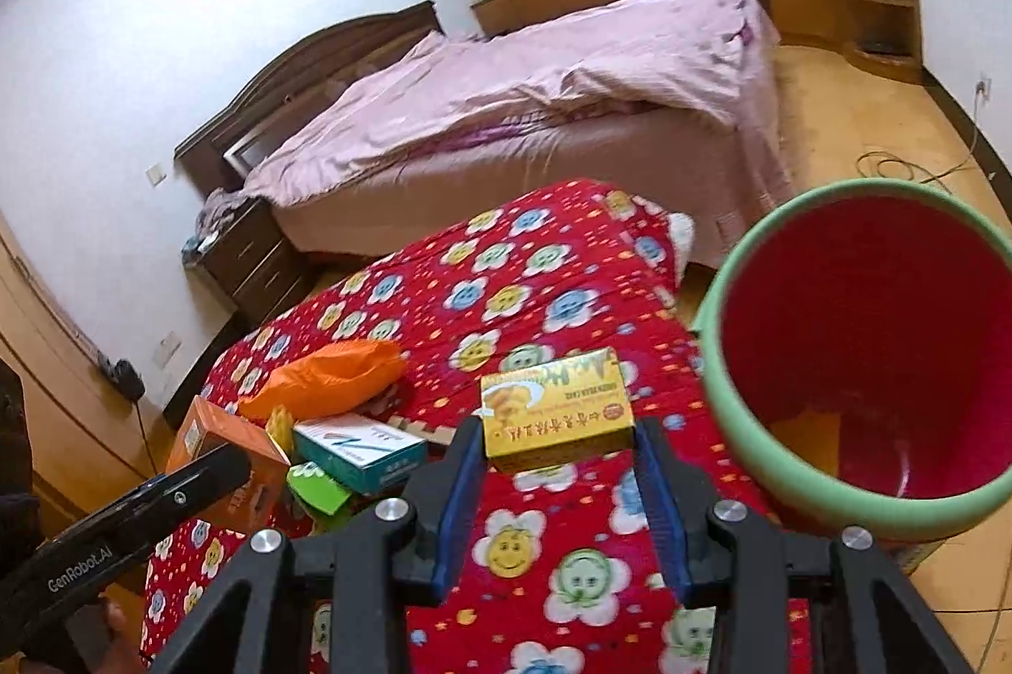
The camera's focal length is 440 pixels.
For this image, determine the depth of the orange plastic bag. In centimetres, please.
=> approximately 26.1cm
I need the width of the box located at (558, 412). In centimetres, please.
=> approximately 2.8cm
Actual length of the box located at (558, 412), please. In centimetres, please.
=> approximately 3.9cm
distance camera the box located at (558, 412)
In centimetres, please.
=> approximately 11.6cm
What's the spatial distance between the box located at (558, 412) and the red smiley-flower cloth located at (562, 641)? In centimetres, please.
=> approximately 12.4cm
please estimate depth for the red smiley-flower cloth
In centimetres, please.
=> approximately 15.6cm
